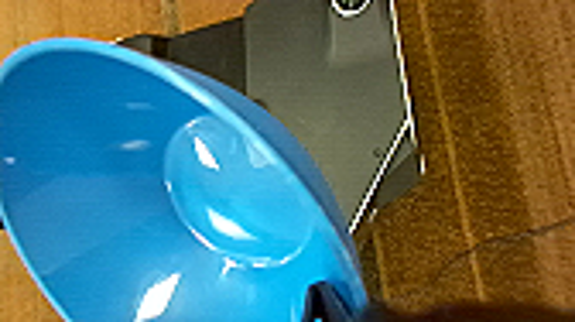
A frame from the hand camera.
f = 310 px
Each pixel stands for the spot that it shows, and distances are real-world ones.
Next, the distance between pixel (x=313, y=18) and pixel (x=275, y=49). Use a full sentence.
Pixel (x=313, y=18) and pixel (x=275, y=49) sit about 7 cm from each other.
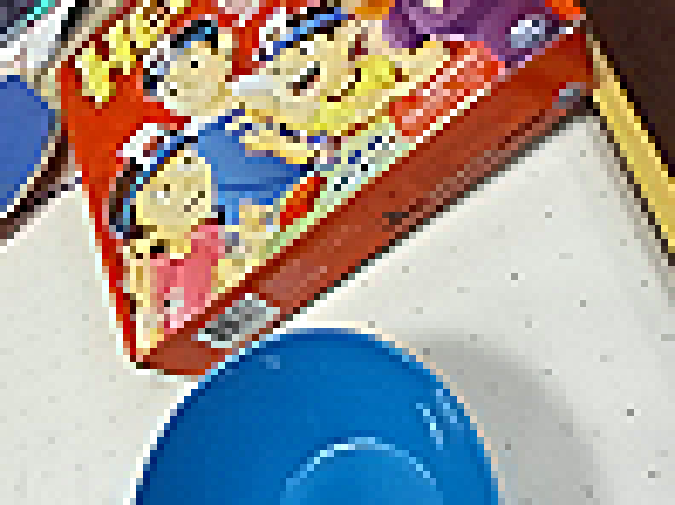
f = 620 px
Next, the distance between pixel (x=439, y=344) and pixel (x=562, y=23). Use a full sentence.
Pixel (x=439, y=344) and pixel (x=562, y=23) sit about 15 cm from each other.
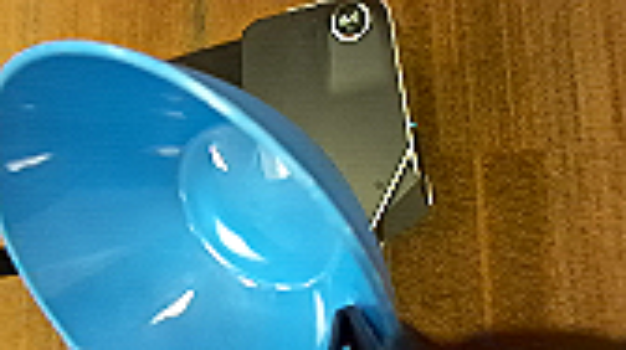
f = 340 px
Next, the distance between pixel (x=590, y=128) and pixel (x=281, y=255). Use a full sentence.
Pixel (x=590, y=128) and pixel (x=281, y=255) sit about 71 cm from each other.
